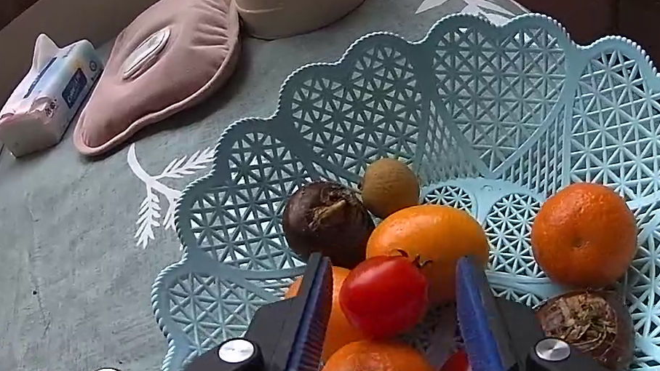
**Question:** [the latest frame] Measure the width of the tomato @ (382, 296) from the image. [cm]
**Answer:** 2.7 cm.

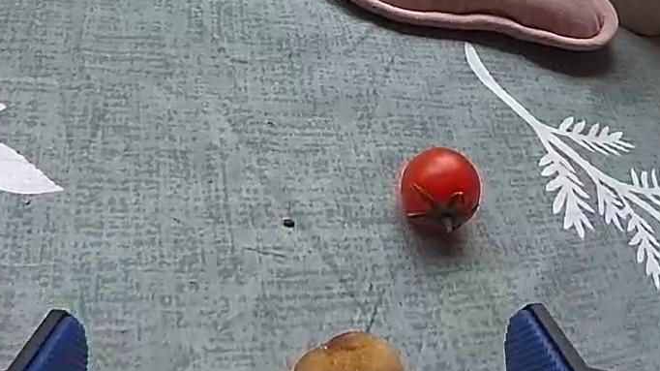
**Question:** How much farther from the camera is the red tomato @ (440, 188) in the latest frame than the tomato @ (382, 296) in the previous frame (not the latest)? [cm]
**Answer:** 5.9 cm.

